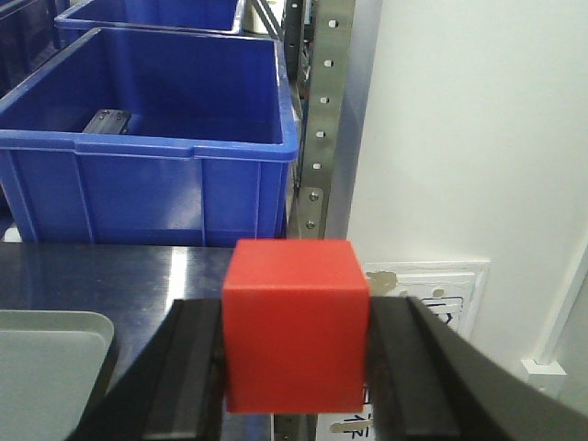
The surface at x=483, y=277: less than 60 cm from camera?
No.
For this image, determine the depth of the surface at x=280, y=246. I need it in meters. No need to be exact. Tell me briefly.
The surface at x=280, y=246 is at a depth of 0.12 m.
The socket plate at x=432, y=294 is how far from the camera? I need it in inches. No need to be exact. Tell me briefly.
From the viewpoint of this photo, the socket plate at x=432, y=294 is 35 in away.
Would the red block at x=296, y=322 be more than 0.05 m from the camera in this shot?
Yes.
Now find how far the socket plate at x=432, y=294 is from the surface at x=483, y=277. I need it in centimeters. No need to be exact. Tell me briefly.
The distance from the surface at x=483, y=277 to the socket plate at x=432, y=294 is 11 cm.
